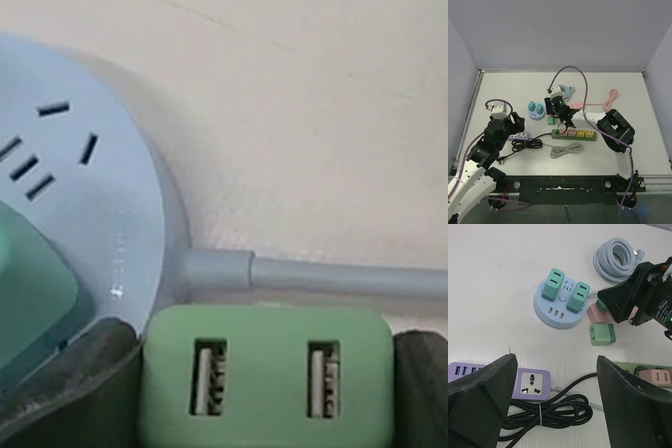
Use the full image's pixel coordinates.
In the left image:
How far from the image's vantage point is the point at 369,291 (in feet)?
0.63

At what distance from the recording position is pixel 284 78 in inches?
9.02

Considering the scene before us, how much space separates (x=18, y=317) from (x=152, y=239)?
1.59 inches

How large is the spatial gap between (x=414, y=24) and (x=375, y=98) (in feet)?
0.08

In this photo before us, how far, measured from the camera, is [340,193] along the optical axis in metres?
0.22

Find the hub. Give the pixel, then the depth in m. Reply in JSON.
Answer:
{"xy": [102, 165], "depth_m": 0.198}

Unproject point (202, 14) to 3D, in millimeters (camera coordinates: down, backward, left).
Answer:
(-58, -237, 6)

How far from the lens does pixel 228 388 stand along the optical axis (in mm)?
129

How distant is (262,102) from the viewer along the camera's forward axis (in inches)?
8.97

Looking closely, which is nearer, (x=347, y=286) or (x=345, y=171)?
(x=347, y=286)

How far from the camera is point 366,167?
0.720 ft

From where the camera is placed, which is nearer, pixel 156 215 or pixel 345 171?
pixel 156 215

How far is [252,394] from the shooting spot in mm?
128

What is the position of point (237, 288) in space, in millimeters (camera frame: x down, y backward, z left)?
(15, -200, -3)

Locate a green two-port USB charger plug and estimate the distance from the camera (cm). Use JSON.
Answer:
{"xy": [269, 381], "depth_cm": 12.9}

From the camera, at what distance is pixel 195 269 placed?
0.654ft

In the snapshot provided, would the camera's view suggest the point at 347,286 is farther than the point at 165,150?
No

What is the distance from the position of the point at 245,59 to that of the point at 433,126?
0.177 ft

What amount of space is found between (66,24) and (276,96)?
2.49 inches
